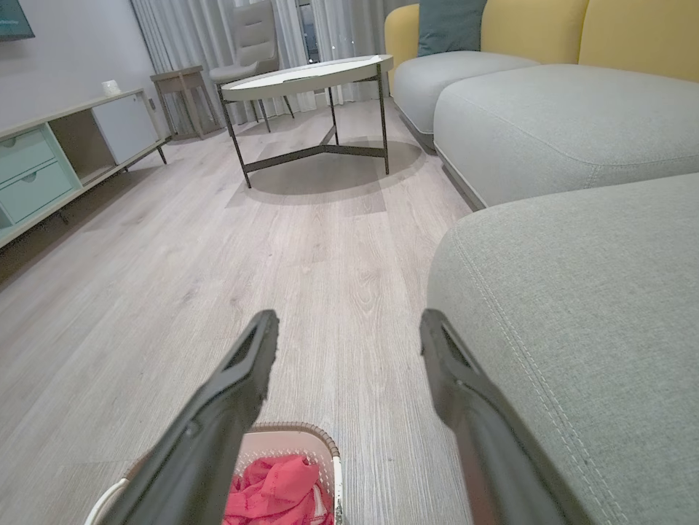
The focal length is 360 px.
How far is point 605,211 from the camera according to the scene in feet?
1.42

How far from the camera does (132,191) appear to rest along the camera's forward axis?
7.340 ft

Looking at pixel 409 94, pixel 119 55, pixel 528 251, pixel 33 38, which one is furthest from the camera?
pixel 119 55

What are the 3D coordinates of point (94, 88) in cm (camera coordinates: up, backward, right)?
(141.6, -286.8, -207.9)

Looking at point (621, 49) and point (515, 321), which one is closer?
point (515, 321)

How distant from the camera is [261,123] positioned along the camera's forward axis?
3453 millimetres

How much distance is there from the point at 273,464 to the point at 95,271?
4.135 ft

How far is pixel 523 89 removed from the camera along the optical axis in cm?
104.9

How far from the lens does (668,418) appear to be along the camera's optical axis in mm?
228

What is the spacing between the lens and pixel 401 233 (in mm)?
1206

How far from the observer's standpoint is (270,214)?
5.087 feet

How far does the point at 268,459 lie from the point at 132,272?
42.32 inches

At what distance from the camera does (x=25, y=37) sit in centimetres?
223.1

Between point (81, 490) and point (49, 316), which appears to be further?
point (49, 316)

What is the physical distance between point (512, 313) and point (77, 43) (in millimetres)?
3761

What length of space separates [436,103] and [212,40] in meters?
3.04

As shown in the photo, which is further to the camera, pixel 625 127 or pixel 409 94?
pixel 409 94

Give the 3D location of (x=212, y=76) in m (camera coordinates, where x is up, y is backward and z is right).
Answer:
(1.610, -3.098, -1.185)

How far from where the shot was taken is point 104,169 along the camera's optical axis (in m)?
2.05

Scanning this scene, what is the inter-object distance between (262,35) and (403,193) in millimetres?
2887

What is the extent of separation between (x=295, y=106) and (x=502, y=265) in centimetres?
371.6

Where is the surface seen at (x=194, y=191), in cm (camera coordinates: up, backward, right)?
(40.0, -202.3, -87.7)

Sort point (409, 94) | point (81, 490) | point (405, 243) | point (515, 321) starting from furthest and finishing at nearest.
1. point (409, 94)
2. point (405, 243)
3. point (81, 490)
4. point (515, 321)
